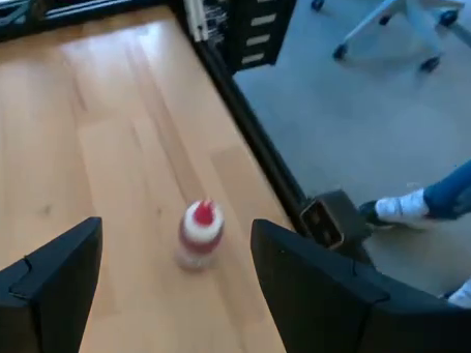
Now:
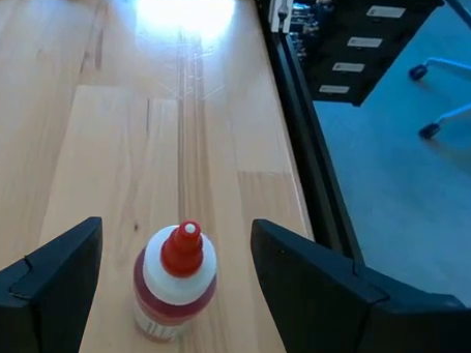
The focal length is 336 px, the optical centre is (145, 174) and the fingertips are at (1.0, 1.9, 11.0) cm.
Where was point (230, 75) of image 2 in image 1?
[179, 85]
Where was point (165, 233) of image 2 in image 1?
[193, 207]
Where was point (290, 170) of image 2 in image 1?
[241, 143]
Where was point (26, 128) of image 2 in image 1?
[57, 172]
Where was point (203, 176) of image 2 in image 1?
[188, 165]
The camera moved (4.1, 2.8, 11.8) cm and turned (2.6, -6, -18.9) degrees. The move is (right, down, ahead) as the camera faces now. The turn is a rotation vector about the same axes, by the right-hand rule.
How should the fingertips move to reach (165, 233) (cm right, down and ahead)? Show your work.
Match in image 1: (193, 207)
Lens distortion: small
Without the rotation = (193, 207) rotated by (-2.6, 6, 18.9) degrees = (213, 243)
Disparity in x = 213 - 165 = 48 px
Pixels from centre = 213 - 145 = 68 px
Depth = (focal length × move right - pixels from centre × move ahead) / disparity = (336 × 4.1 - 68 × 11.8) / 48 = (1377.6 - 802.4) / 48 = 575.2 / 48 = 12.0 cm
Right of the camera = (x - centre x) × depth / focal length = (165 - 145) × 12.0 / 336 = 0.7 cm
Down from the camera = (y - centre y) × depth / focal length = (233 - 174) × 12.0 / 336 = 2.1 cm
Offset = (right, down, depth) - fingertips = (0.7, 2.1, 12.0) - (1.0, 1.9, 11.0) = (-0.3, 0.2, 1.0) cm
Would the fingertips close on that exact spot? maybe
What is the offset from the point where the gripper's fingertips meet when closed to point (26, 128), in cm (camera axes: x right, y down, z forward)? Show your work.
Match in image 1: (57, 172)
Lens distortion: small
Without the rotation = (57, 172) rotated by (-2.6, 6, 18.9) degrees = (96, 165)
Disparity in x = 96 - 26 = 70 px
Pixels from centre = 96 - 145 = -49 px
Depth = (focal length × move right - pixels from centre × move ahead) / disparity = (336 × 4.1 - (-49) × 11.8) / 70 = (1377.6 - (-578.2)) / 70 = 1955.8 / 70 = 27.9 cm
Right of the camera = (x - centre x) × depth / focal length = (26 - 145) × 27.9 / 336 = -9.9 cm
Down from the camera = (y - centre y) × depth / focal length = (128 - 174) × 27.9 / 336 = -3.8 cm
Offset = (right, down, depth) - fingertips = (-9.9, -3.8, 27.9) - (1.0, 1.9, 11.0) = (-10.9, -5.7, 16.9) cm
Would the fingertips close on that exact spot? no
